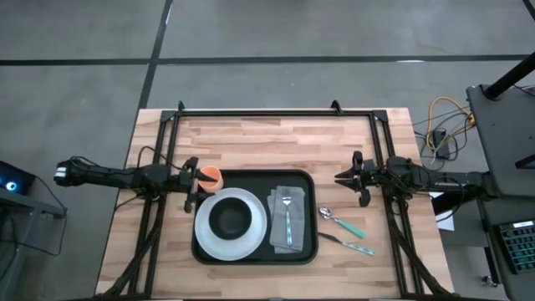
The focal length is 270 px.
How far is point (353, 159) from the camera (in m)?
0.962
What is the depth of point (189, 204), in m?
0.854
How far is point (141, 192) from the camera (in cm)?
90.5
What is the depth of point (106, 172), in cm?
84.3
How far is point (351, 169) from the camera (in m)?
0.898
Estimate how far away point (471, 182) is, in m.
0.821
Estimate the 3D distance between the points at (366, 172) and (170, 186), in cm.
62.8
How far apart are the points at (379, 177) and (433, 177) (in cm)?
19.1
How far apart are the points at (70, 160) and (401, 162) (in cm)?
105.5
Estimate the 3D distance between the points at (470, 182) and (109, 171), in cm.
113.4
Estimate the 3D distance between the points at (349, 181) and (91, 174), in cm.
82.4
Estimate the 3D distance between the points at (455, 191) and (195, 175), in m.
0.878
